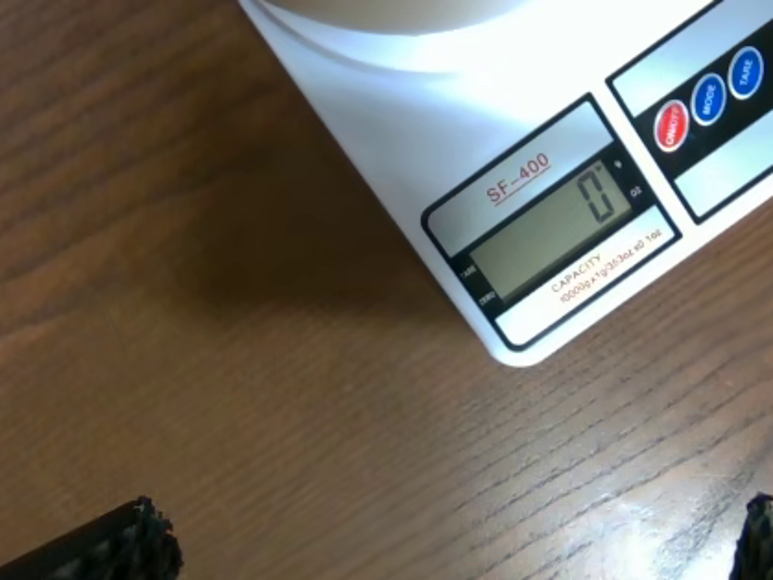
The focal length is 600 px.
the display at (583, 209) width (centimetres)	1.9
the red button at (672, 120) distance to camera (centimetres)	19.1
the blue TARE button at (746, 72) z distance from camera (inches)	7.5
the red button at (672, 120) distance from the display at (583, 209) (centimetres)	4.0
